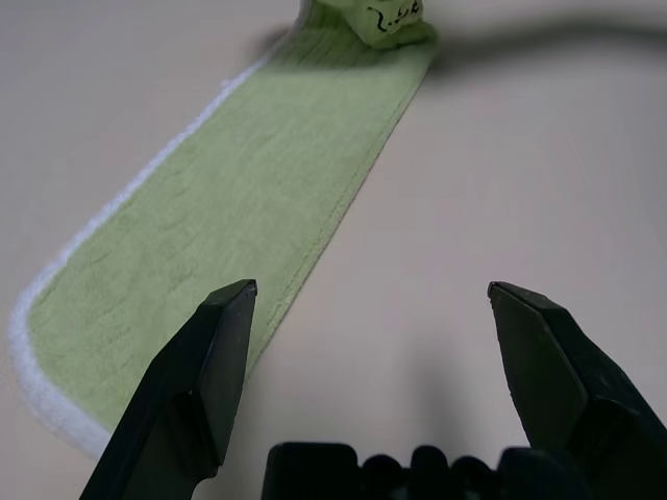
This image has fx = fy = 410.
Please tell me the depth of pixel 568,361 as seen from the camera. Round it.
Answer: 8 cm.
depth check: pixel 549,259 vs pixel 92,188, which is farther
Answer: Pixel 92,188.
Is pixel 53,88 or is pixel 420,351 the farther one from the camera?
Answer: Pixel 53,88.
